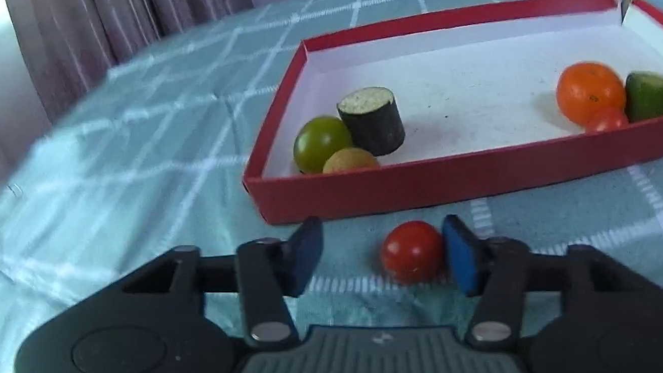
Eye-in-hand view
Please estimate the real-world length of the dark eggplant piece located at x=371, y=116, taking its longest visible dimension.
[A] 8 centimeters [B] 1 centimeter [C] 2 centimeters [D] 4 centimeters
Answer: [D] 4 centimeters
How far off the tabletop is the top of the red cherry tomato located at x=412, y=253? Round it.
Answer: 2 centimeters
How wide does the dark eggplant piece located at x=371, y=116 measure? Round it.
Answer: 3 centimeters
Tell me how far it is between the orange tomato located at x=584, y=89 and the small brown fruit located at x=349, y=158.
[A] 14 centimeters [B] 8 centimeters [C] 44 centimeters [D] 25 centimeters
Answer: [A] 14 centimeters
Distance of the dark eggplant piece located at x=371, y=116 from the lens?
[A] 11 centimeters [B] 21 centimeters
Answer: [B] 21 centimeters
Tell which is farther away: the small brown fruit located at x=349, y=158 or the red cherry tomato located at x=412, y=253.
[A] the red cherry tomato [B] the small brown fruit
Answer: [B] the small brown fruit
